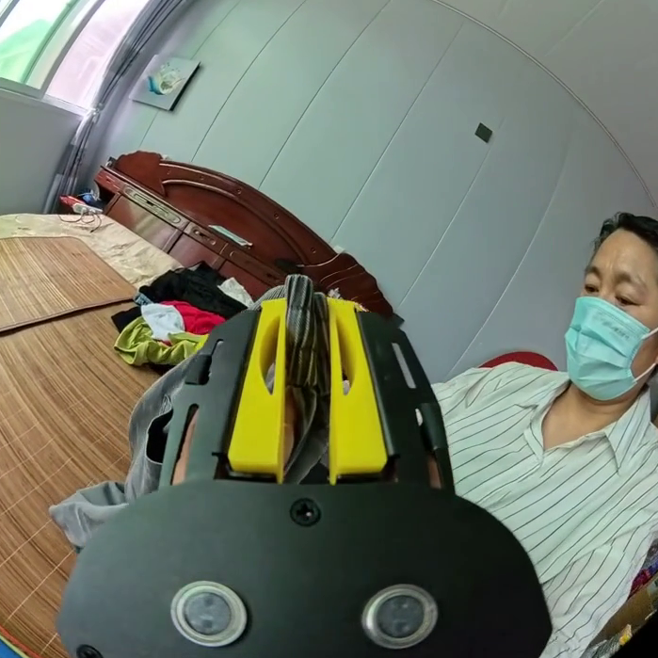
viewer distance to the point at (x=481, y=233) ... 152.5 centimetres
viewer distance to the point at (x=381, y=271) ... 167.7 centimetres
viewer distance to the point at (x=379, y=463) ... 6.6 centimetres
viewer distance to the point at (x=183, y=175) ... 155.1 centimetres
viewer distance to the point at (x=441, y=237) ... 156.8 centimetres
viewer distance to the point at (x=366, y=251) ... 165.0 centimetres
